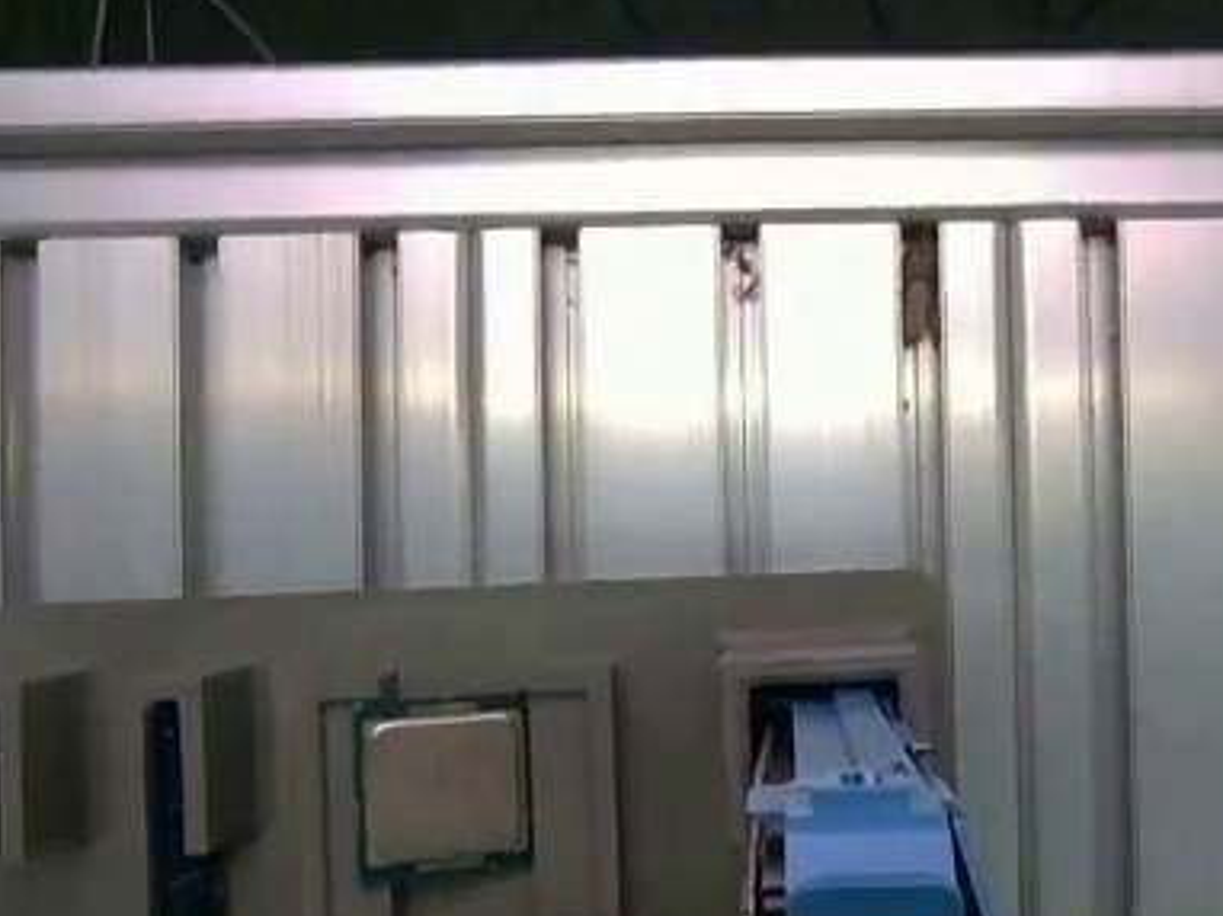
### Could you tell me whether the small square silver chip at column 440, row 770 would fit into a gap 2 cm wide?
no

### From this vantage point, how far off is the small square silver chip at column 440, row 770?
approximately 26 cm

